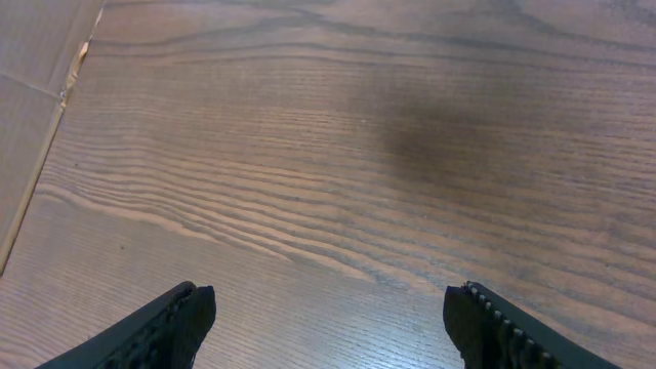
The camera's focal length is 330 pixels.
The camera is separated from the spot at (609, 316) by 21.5 centimeters.
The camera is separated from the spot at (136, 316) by 7.1 centimeters.
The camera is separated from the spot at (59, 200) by 40.5 centimeters.
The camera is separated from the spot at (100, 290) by 35.3 centimeters.
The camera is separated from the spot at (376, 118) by 29.8 centimeters.
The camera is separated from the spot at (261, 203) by 31.4 centimeters.
